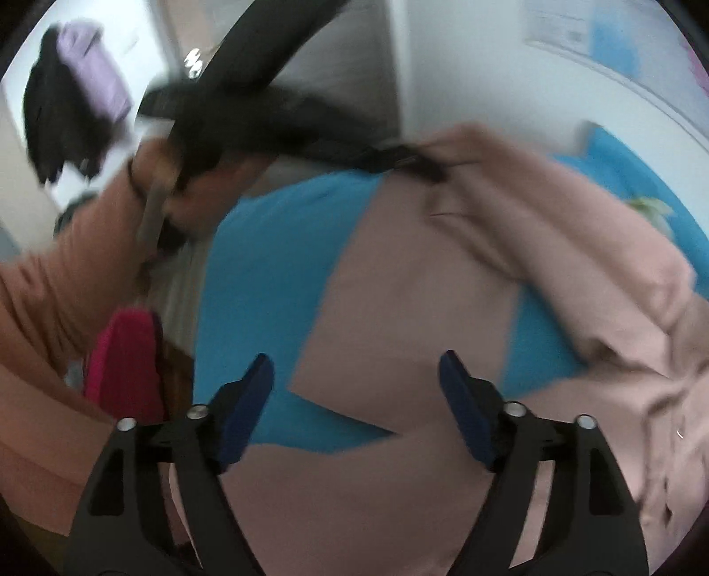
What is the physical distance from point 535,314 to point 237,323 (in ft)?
0.747

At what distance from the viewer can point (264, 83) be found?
0.076m

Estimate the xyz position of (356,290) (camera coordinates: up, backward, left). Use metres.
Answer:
(-0.002, -0.188, -0.004)

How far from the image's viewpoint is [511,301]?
0.160 metres

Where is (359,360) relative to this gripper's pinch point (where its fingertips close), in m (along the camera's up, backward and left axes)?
(-0.008, -0.031, -0.004)

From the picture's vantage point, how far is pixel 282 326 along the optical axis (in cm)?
20.4

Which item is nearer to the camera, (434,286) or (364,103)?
(434,286)

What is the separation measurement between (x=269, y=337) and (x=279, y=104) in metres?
0.166

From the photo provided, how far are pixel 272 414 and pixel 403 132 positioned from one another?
1.278 meters

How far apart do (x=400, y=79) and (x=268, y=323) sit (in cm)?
112.3

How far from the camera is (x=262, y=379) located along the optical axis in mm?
100

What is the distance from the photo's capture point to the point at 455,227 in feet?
0.618

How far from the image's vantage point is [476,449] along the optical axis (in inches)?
2.55

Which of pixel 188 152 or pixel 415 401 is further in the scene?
pixel 415 401

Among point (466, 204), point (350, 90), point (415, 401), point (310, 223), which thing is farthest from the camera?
point (350, 90)

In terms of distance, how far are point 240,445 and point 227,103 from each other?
112mm

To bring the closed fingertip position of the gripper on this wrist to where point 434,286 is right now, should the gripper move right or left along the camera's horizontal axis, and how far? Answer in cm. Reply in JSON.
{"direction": "right", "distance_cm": 5.3}

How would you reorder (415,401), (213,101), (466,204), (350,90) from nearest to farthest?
(213,101) < (415,401) < (466,204) < (350,90)

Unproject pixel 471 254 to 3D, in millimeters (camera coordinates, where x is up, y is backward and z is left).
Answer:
(24, -180, -85)

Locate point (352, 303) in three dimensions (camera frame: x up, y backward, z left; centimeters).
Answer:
(-1.1, -18.4, -0.1)

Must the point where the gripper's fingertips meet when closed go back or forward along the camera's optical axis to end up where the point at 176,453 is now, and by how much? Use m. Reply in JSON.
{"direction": "back", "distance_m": 0.079}

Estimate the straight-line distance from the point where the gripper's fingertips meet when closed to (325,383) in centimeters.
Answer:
4.1

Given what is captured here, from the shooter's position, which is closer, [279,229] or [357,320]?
[357,320]

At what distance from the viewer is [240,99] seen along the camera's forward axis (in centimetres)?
7.2

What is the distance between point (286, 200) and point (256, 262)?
3.12 inches

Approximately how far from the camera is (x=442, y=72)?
622mm

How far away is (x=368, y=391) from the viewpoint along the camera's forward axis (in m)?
0.151
